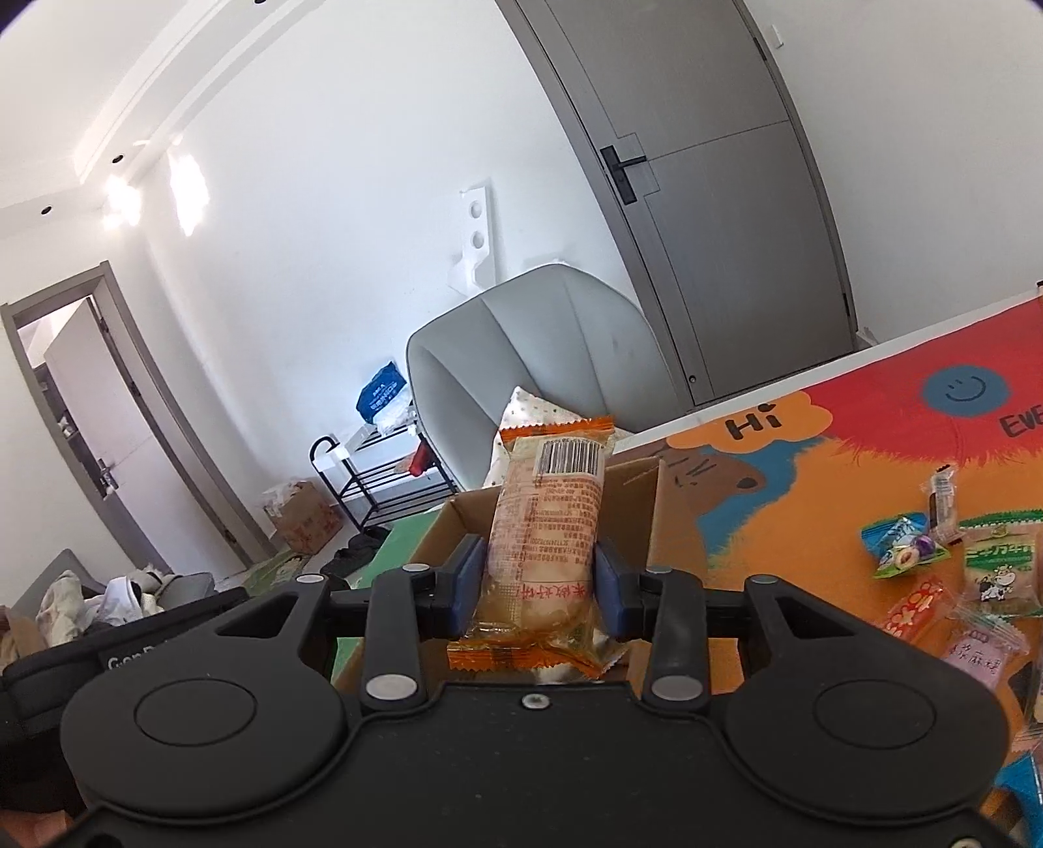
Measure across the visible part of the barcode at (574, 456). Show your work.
Physical size: about 2.0 cm
Opposite edges: (539, 456), (600, 457)
Size in the image = sqrt((600 - 539)^2 + (457 - 456)^2) = 61 px
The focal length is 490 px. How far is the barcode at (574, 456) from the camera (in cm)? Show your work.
Depth = focal length * physical size / size in the image = 490 * 2.0 / 61 = 16.1 cm
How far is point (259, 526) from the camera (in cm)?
248.8
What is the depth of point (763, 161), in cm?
146.4
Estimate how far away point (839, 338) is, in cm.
172.1
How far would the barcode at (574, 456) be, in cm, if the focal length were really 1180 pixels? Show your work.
Depth = focal length * physical size / size in the image = 1180 * 2.0 / 61 = 38.7 cm
